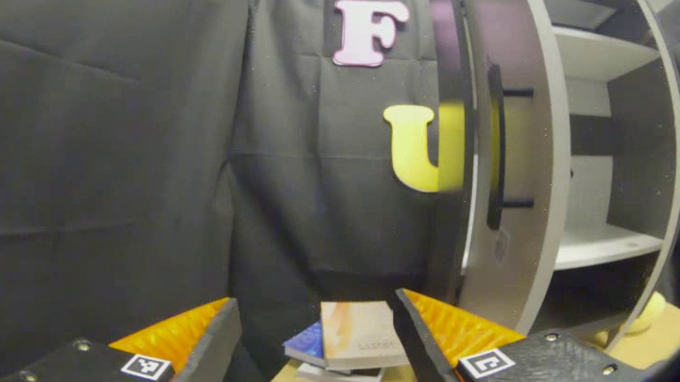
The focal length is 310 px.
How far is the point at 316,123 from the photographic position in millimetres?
943

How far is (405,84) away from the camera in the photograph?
2.970ft

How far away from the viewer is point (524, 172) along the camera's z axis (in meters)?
0.25

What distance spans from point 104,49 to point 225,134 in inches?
20.45

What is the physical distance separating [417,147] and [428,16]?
571 mm

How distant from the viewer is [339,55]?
0.94 metres

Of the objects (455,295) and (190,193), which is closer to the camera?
(455,295)

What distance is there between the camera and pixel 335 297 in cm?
97.6

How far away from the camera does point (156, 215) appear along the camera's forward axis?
67.9cm

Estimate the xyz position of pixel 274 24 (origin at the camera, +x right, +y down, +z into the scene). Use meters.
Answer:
(-0.242, -0.722, 0.972)

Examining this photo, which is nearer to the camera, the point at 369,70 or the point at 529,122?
the point at 529,122

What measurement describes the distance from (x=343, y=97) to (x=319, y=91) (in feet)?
0.28

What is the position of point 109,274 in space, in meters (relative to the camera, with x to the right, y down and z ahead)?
(-0.525, 0.253, 0.536)

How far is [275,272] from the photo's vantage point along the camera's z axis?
3.230 feet

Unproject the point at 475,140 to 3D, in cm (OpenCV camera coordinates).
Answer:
(22.9, -8.8, 46.4)

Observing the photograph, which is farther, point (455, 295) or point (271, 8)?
point (271, 8)

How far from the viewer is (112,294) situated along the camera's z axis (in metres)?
0.54

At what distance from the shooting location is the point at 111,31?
0.46 m

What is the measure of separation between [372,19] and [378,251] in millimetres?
914

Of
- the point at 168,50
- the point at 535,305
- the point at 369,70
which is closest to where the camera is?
the point at 535,305

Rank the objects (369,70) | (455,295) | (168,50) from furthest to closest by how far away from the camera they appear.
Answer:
(369,70), (168,50), (455,295)

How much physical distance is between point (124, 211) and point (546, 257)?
769mm

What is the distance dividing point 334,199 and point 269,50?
2.141ft
